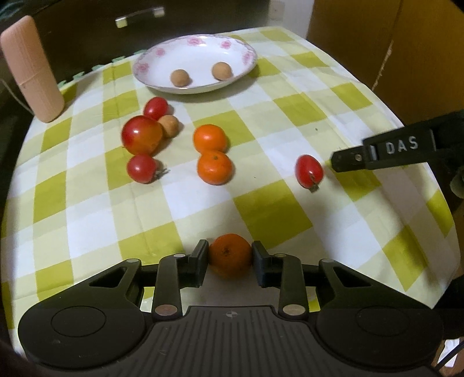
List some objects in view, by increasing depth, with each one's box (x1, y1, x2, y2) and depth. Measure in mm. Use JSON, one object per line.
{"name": "red cherry tomato", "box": [126, 155, 157, 184], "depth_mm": 187}
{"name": "red cherry tomato", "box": [121, 115, 163, 155], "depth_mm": 192}
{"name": "red cherry tomato", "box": [295, 155, 324, 192], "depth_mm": 193}
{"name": "brown round nut", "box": [157, 115, 179, 138], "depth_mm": 219}
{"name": "red cherry tomato", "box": [143, 97, 168, 121], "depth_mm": 226}
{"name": "brown round nut", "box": [170, 69, 191, 87], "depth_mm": 255}
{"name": "brown round nut", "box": [212, 62, 233, 81], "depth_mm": 255}
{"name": "white floral plate", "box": [133, 34, 257, 94], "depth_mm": 311}

